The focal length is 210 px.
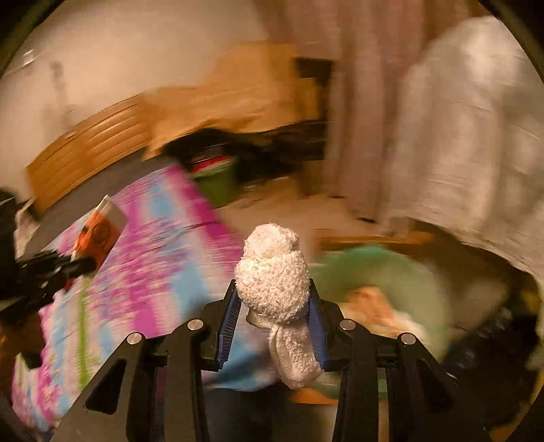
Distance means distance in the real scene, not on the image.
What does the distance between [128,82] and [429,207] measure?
2.28m

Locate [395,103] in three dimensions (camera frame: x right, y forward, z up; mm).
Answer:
(681, 843, 703)

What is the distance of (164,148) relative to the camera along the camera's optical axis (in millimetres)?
1232

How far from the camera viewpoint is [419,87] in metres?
0.50

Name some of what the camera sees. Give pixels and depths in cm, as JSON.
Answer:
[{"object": "bedspread", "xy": [142, 272], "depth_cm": 41.5}, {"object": "white sock ball", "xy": [273, 282], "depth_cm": 10.4}, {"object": "bin", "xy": [391, 282], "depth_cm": 37.2}]

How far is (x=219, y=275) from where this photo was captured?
0.39 metres

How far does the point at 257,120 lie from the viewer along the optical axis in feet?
4.34

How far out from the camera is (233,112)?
4.281 feet

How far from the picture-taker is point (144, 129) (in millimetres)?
1499

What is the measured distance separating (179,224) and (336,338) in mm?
545

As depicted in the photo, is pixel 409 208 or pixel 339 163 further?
pixel 339 163

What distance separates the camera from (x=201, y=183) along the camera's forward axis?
1.41 meters

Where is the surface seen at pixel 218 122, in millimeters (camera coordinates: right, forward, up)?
(-350, 1214, 717)

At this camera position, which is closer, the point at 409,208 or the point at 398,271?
the point at 398,271

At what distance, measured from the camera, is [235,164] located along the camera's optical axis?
1493mm

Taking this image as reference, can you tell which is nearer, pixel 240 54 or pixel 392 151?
pixel 392 151

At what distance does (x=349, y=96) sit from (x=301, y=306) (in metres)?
1.33

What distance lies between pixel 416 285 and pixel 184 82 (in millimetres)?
2244
